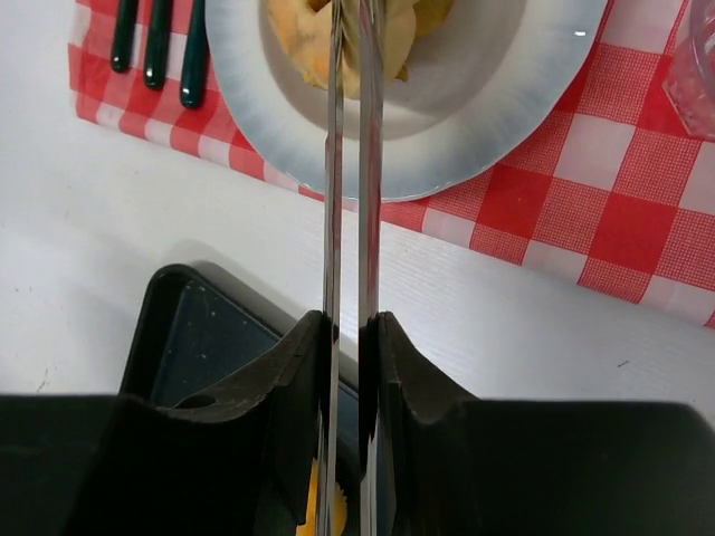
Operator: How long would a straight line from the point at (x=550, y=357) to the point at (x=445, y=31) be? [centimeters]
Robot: I'd say 18.4cm.
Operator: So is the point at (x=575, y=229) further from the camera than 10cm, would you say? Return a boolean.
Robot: true
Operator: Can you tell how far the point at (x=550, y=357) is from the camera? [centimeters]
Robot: 24.5cm, roughly.
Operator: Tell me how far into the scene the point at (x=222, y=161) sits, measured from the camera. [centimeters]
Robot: About 29.8cm.
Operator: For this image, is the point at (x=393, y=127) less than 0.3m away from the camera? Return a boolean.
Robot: true
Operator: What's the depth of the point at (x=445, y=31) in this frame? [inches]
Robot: The point at (x=445, y=31) sits about 8.8in away.
